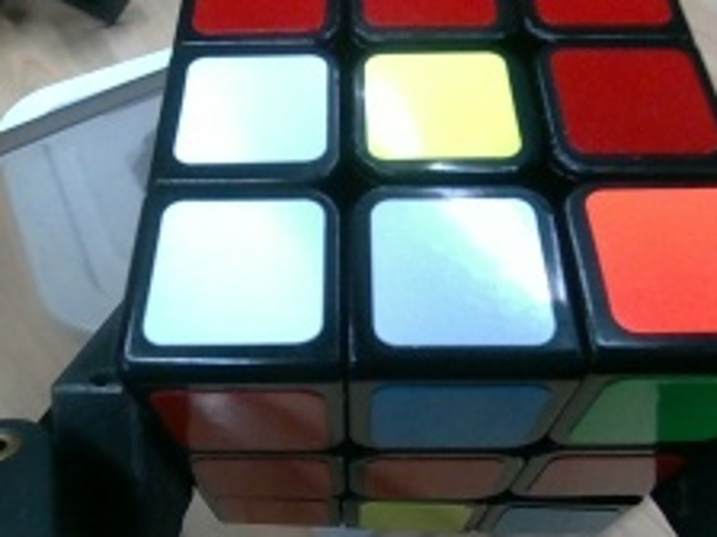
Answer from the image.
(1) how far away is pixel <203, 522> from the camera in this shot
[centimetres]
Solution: Approximately 25.3 cm.
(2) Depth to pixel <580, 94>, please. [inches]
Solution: 3.0 in, roughly.
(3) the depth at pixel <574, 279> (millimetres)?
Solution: I'd say 67 mm.
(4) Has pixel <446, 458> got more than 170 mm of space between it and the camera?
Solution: no
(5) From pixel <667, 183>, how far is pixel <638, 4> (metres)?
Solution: They're about 0.026 m apart.
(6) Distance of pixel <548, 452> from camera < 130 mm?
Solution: yes
